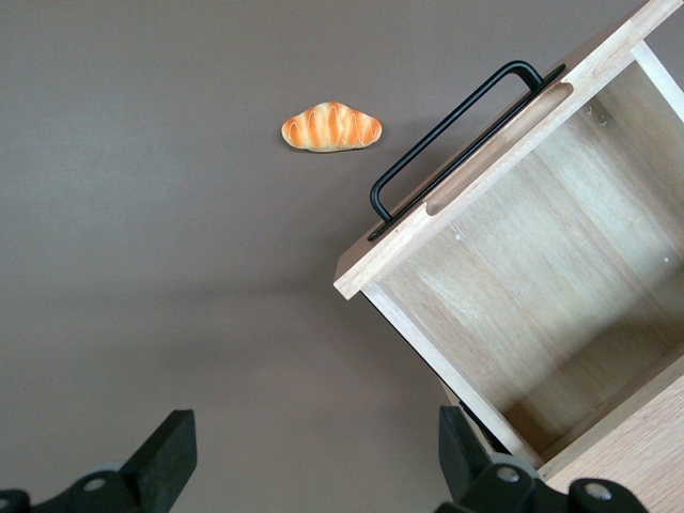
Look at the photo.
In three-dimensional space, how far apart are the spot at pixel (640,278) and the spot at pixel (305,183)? Around 414 millimetres
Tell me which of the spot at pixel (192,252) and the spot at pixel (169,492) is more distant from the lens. The spot at pixel (192,252)
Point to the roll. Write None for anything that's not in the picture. (331,128)
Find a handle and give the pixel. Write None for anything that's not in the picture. (445,125)
